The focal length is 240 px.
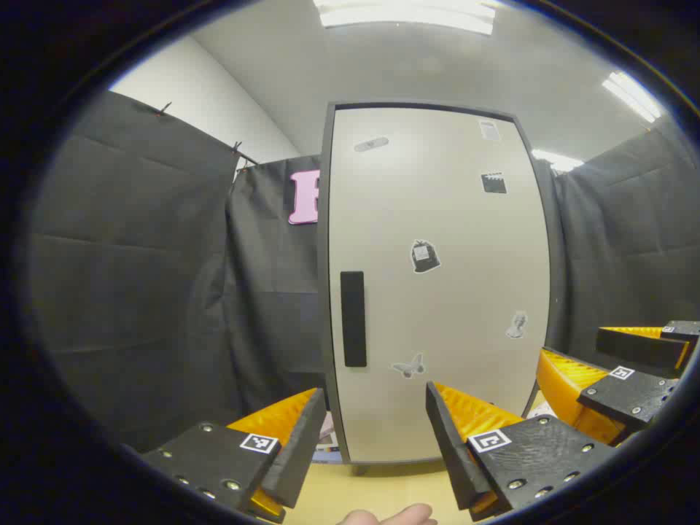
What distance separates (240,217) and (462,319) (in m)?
1.07

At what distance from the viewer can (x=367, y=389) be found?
32.5cm

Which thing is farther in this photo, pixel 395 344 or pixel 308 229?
pixel 308 229

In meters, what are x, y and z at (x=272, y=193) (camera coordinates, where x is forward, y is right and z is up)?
(1.040, -0.379, 0.376)

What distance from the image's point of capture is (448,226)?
327 millimetres

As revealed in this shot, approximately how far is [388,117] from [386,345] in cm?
44.6

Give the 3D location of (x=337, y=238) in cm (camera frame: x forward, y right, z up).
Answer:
(33.5, -1.9, 4.0)

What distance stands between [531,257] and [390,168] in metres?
0.30

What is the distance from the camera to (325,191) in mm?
343

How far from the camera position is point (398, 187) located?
336 millimetres

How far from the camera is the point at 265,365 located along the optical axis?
949 millimetres

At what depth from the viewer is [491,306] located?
1.032ft

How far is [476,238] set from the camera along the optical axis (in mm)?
323

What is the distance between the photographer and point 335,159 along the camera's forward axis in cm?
34.6

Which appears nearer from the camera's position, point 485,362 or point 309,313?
point 485,362

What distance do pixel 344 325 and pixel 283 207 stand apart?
85.3 cm

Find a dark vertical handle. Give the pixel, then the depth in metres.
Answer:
(354,319), 0.329 metres

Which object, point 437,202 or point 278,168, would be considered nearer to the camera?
point 437,202
